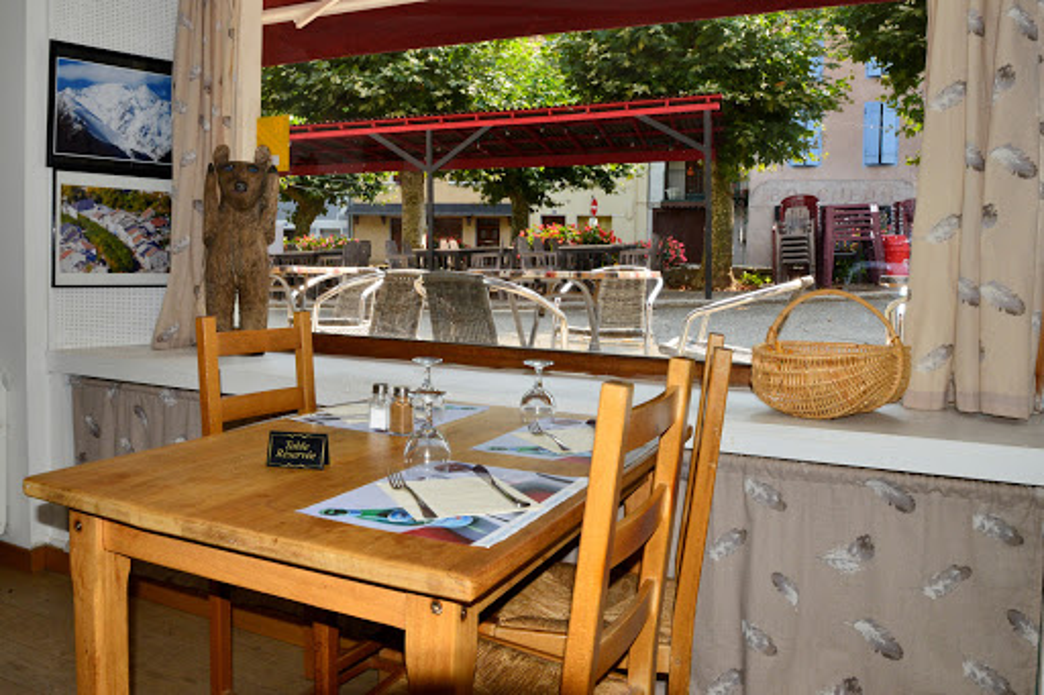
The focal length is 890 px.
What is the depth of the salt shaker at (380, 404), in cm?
226.2
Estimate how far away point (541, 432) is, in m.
2.197
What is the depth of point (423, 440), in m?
1.772
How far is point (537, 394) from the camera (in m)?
2.242
